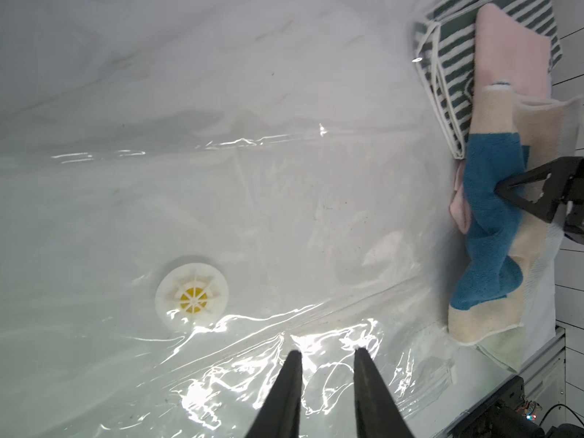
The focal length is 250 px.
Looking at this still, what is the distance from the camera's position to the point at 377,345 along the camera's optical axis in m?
0.303

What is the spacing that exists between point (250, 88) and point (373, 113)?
0.469ft

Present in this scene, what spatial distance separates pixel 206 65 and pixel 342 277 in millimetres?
234

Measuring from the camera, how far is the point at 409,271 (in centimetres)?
31.8

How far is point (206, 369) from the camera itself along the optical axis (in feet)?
0.747

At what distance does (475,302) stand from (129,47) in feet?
1.465

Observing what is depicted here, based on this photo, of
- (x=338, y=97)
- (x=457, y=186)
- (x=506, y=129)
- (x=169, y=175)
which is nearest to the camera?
(x=169, y=175)

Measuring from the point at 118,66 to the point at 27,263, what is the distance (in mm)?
142

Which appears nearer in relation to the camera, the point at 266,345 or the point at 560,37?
the point at 266,345

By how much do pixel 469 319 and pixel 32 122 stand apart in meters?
0.483

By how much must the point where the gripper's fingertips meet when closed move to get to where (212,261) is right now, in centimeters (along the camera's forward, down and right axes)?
(13.0, -1.5, -7.8)

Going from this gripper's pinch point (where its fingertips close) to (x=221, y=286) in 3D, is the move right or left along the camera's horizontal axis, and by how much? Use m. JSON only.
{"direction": "left", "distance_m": 0.071}

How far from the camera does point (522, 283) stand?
32.9 centimetres

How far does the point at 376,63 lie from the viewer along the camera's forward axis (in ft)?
0.916

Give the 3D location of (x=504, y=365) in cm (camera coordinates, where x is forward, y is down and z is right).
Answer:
(36.8, 22.5, 34.8)

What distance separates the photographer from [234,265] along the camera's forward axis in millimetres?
232

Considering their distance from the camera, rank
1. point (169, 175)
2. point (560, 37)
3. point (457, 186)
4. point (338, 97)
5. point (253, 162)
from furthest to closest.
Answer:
point (560, 37) → point (457, 186) → point (338, 97) → point (253, 162) → point (169, 175)

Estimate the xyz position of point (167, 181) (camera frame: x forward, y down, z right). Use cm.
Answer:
(20.9, -2.8, -9.9)

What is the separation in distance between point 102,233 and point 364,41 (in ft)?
1.009

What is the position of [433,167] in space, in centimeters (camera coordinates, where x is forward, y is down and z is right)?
(32.5, -6.7, 19.8)

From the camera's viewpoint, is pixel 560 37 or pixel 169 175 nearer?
pixel 169 175

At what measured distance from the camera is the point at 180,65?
208 millimetres

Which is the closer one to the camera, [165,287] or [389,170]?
[165,287]

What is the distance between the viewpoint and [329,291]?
272mm

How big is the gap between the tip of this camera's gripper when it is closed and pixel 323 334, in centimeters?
19.2

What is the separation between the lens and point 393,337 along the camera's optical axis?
0.313 m

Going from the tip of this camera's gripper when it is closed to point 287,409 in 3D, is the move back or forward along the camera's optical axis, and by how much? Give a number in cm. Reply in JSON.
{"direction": "back", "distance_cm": 2.9}
